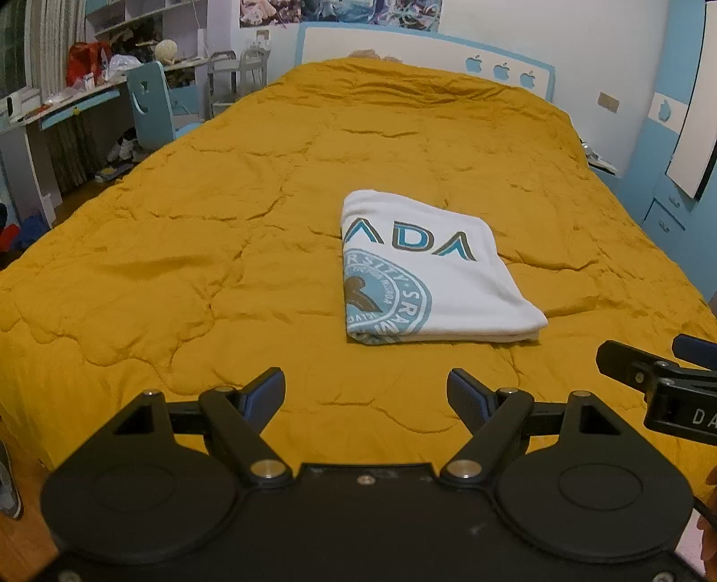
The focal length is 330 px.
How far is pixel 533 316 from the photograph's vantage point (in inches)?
14.39

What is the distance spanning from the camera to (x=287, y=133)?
932 mm

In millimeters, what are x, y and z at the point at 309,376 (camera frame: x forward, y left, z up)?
(314, 55, -80)

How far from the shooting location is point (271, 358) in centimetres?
32.3

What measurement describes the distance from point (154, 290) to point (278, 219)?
25.5 cm

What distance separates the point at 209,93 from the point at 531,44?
1.852 m

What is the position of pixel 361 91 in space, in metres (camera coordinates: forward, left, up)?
(1.355, 0.027, 0.916)

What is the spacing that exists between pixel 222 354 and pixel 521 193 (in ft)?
2.579

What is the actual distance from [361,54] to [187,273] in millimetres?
1774

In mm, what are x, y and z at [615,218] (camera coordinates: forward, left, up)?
(821, -763, 228)

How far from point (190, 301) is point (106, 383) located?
0.492 ft

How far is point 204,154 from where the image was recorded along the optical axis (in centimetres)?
73.4

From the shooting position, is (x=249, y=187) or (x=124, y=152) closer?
(x=249, y=187)

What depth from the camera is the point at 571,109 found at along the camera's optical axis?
5.325ft

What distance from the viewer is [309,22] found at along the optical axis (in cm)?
149.4

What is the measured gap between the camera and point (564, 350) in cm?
36.7

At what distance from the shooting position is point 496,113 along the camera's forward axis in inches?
55.11

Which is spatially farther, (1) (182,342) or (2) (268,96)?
(2) (268,96)

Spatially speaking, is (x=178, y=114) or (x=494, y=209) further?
(x=178, y=114)

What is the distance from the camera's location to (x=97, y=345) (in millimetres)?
279

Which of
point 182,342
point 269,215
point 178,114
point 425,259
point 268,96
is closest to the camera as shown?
point 182,342

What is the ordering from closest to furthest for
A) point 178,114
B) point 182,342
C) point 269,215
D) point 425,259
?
point 182,342 → point 425,259 → point 269,215 → point 178,114

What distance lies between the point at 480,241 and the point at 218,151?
0.684m
